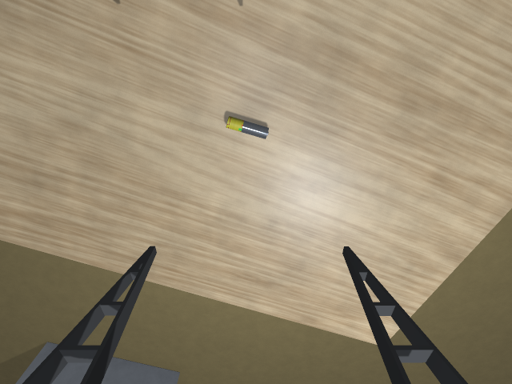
**Compute the distance from the fingertips to the battery. (Unit: centimeters)**
20.5 cm

**Compute the distance from the fingertips to pixel column 426, row 86. (Unit: centimeters)**
30.3 cm

**Compute the distance from the fingertips to pixel column 235, row 88. (Unit: centimeters)**
22.8 cm

**Compute the distance from the fingertips to pixel column 325, row 99. (Unit: centimeters)**
23.9 cm

